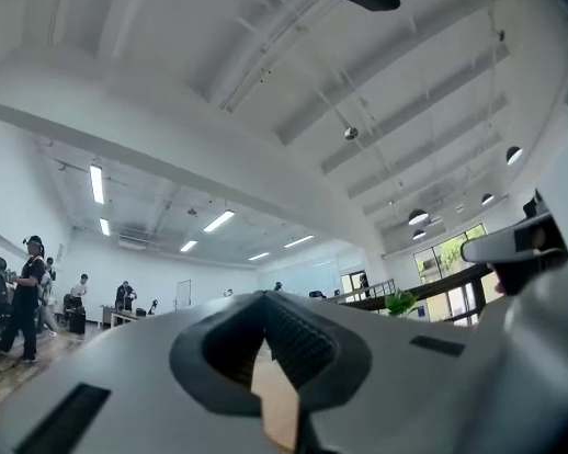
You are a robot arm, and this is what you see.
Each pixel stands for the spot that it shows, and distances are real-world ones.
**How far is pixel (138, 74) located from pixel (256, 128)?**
I get 1.76 m.

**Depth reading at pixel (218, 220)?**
Depth: 3.42 m.

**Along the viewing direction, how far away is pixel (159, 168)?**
About 1.09 m.

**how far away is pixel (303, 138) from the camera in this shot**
Looks like 2.91 m.

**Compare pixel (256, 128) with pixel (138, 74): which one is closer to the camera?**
Pixel (138, 74) sits closer.

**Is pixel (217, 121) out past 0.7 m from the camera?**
yes

